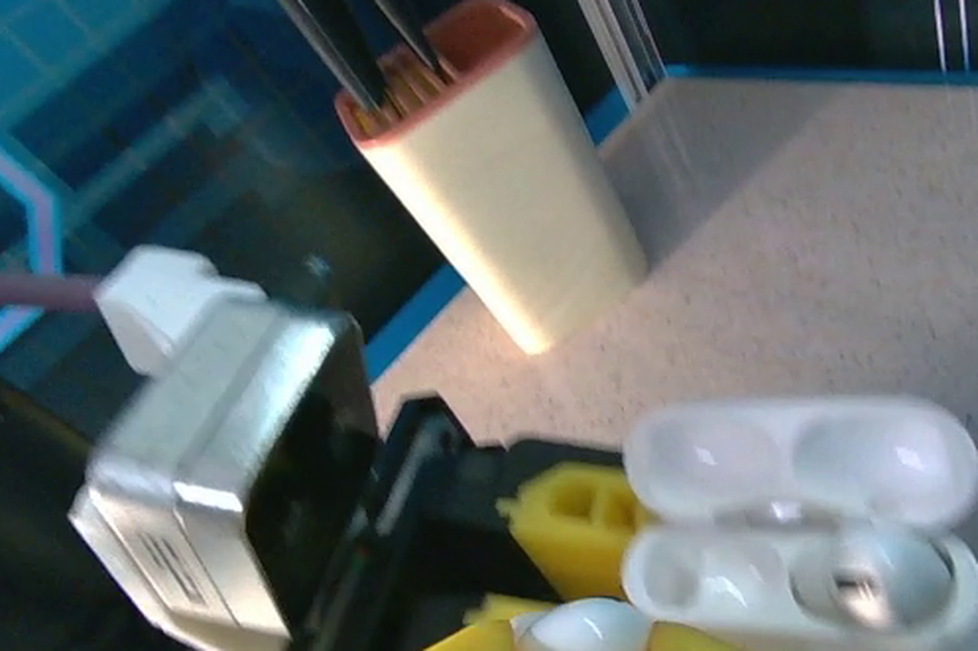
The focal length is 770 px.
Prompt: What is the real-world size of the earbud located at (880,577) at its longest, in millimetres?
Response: 25

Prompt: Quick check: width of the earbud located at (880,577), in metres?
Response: 0.016

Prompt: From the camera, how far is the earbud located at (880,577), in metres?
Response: 0.117

